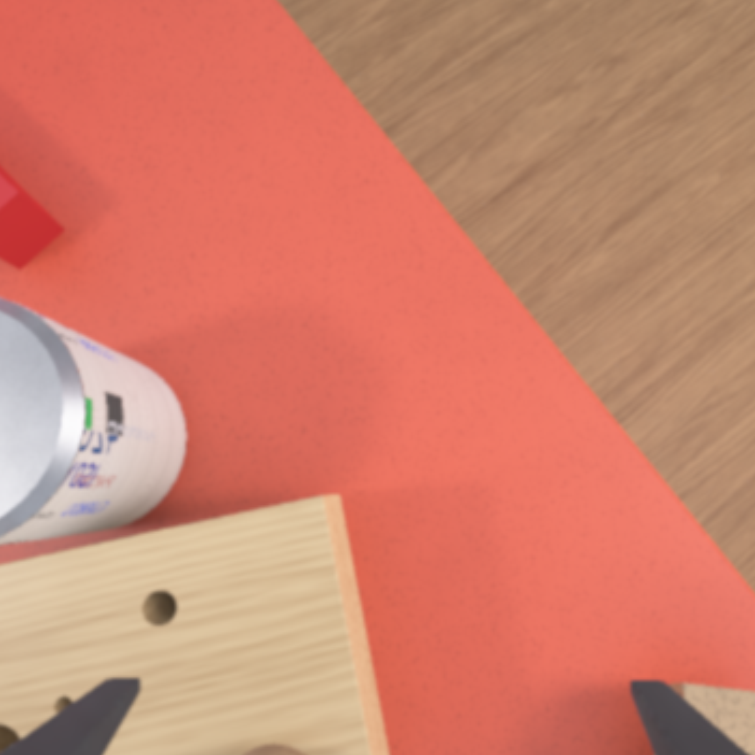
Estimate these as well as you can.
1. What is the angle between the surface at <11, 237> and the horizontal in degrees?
90
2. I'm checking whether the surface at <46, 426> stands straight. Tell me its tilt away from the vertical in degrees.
90
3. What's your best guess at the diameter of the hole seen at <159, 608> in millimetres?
11
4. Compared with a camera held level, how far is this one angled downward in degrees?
81
